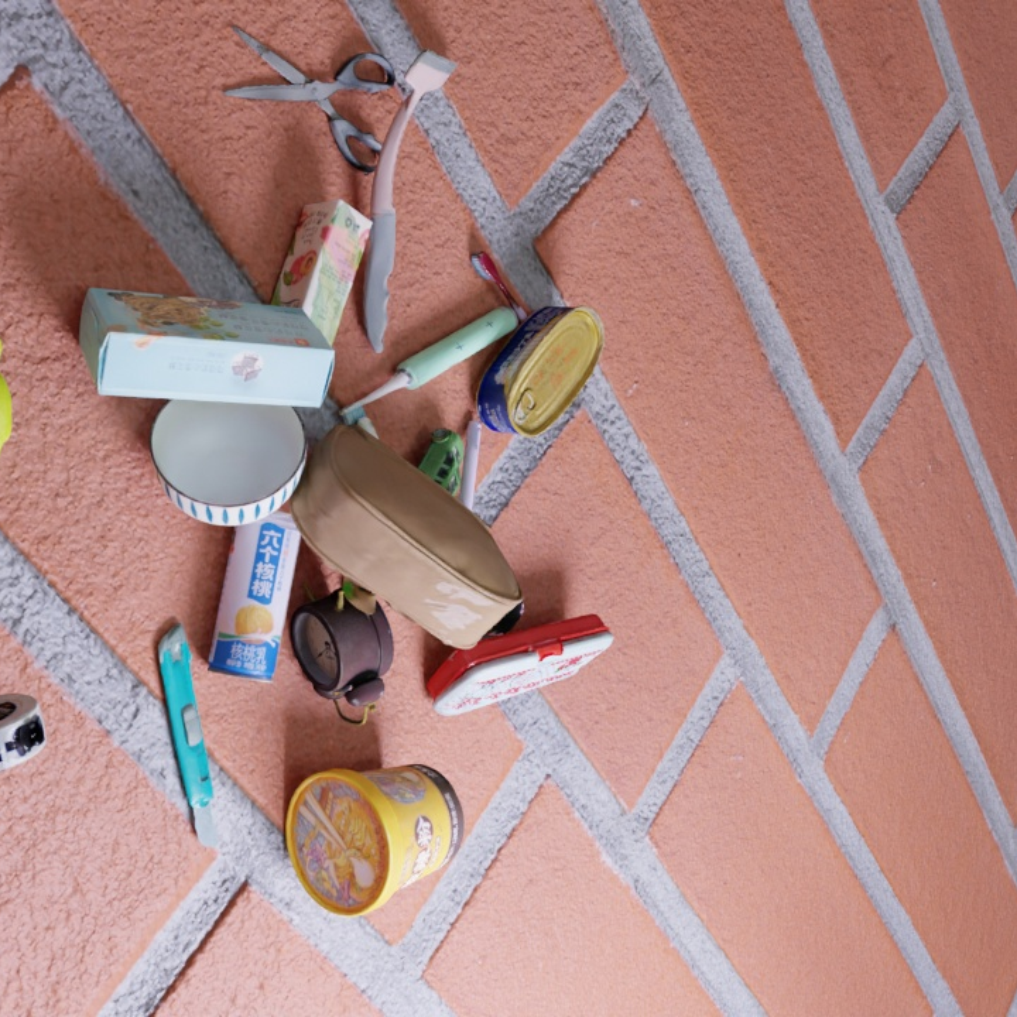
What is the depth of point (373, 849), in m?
1.039
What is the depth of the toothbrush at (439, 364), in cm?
115.9
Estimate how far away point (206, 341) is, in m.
0.921
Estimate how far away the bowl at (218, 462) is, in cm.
98.7
